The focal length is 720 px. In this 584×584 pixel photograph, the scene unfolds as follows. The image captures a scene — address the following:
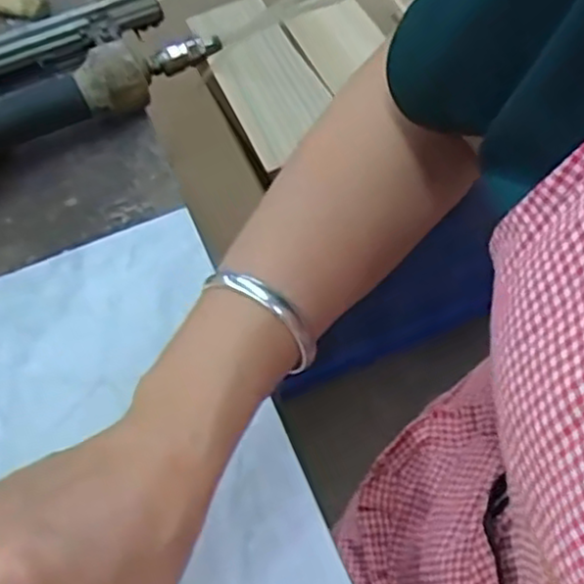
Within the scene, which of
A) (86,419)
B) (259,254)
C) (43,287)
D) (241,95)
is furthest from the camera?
(241,95)

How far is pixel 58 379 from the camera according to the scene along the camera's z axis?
422mm

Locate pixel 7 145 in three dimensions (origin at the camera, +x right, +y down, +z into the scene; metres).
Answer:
(-0.203, -0.104, 0.499)

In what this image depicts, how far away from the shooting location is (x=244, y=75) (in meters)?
0.798

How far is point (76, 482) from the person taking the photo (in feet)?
0.912

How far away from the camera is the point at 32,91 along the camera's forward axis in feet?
1.650

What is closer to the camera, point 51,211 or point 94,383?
point 94,383

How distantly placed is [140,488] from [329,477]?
0.815 meters

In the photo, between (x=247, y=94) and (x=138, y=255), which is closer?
(x=138, y=255)

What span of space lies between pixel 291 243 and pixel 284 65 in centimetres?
55.0

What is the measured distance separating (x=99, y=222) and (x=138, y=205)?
3.0cm

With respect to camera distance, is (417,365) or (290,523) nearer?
(290,523)

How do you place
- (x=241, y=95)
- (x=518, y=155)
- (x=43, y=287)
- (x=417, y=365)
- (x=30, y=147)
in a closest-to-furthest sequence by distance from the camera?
(x=518, y=155)
(x=43, y=287)
(x=30, y=147)
(x=241, y=95)
(x=417, y=365)

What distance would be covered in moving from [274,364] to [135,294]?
0.172 meters

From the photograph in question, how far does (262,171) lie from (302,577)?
545mm

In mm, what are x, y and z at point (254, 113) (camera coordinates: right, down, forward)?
(-45, -213, 842)

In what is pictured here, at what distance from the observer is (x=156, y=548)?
10.62 inches

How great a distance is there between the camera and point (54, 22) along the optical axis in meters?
0.561

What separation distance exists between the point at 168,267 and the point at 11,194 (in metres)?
0.137

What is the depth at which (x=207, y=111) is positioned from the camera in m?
0.704

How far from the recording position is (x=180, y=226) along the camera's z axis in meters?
0.473

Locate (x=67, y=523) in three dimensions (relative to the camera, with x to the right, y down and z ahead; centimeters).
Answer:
(-8.1, 8.3, 26.1)

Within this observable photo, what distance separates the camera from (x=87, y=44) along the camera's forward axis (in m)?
0.558
